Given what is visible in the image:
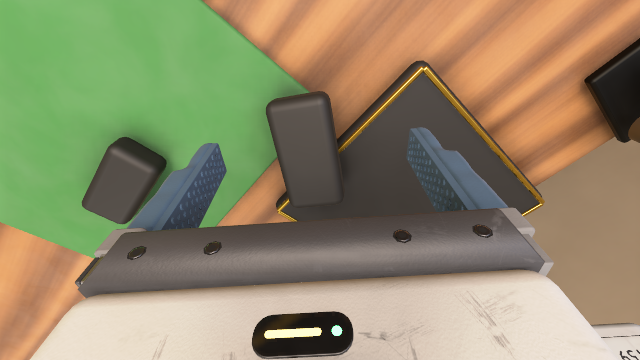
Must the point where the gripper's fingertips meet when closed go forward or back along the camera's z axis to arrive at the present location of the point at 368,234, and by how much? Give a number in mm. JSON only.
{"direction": "back", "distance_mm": 90}

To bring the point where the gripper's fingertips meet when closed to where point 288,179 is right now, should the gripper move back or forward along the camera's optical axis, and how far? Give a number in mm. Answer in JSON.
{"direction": "forward", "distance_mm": 74}

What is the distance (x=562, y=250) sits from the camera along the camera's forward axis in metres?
0.86

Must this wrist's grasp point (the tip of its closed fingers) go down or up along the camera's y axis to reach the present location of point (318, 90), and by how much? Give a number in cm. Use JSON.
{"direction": "up", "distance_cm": 6.0}

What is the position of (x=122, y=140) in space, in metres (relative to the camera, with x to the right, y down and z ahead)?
(-0.173, -0.035, 0.238)

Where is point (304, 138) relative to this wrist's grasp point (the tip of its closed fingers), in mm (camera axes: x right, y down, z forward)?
(-9, -15, 54)

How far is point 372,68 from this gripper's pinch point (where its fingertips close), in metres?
0.11

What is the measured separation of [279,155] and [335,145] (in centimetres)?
4.8

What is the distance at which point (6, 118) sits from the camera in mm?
237

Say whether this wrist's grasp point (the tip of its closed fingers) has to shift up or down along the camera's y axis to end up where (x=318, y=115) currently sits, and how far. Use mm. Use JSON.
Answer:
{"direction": "up", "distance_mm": 32}

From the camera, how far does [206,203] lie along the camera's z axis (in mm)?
137

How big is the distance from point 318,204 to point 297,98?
0.308 feet

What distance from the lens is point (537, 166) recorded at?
0.938 feet

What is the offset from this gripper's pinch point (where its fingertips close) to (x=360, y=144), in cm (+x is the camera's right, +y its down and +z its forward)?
(4.0, -1.4, 8.3)

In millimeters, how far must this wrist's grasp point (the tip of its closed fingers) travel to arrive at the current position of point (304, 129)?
56

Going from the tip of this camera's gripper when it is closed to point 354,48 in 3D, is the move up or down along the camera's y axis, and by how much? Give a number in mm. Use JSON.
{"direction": "up", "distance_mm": 88}

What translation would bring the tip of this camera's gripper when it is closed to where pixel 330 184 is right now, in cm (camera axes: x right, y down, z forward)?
(1.2, 2.2, 7.1)

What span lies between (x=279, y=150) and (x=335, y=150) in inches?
1.83

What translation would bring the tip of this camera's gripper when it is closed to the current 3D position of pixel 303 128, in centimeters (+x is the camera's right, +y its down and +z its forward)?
(-1.0, -2.3, 5.1)

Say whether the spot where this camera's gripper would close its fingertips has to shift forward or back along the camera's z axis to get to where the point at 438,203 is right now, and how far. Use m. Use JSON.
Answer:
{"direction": "back", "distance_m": 0.042}
